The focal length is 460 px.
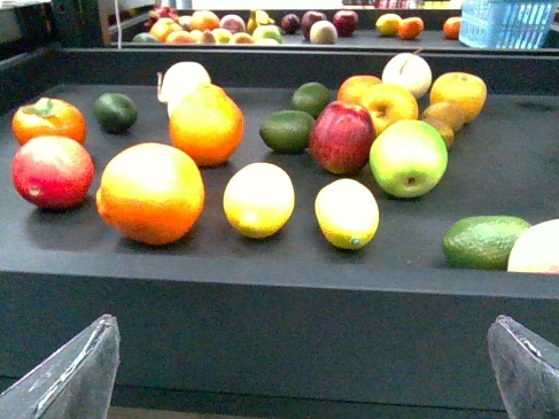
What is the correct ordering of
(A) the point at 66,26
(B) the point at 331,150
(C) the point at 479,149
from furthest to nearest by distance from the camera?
(A) the point at 66,26 → (C) the point at 479,149 → (B) the point at 331,150

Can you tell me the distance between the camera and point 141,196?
388 millimetres

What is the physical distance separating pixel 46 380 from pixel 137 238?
0.348 metres

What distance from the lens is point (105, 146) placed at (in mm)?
647

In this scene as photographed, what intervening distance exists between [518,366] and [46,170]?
460 mm

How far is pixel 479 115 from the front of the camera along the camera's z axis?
2.632 ft

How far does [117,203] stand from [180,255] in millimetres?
72

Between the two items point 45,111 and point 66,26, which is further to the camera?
point 66,26

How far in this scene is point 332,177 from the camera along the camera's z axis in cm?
56.9

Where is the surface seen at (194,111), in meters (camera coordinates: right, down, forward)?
(-0.105, -0.120, 0.566)

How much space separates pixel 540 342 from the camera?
87 mm

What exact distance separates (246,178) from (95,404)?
35.0 centimetres

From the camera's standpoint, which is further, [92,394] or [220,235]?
[220,235]

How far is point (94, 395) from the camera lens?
0.278 ft

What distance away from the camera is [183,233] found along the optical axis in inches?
16.66

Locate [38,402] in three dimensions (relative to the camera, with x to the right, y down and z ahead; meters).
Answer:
(-0.038, 0.030, 0.068)

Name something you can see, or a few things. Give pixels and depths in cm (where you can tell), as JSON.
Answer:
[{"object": "green apple", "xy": [406, 156], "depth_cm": 50.3}, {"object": "black shelf tier", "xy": [263, 308]}, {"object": "avocado", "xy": [484, 241], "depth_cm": 37.8}, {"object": "red apple", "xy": [341, 137], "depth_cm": 55.0}]

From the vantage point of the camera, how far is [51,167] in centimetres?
45.0
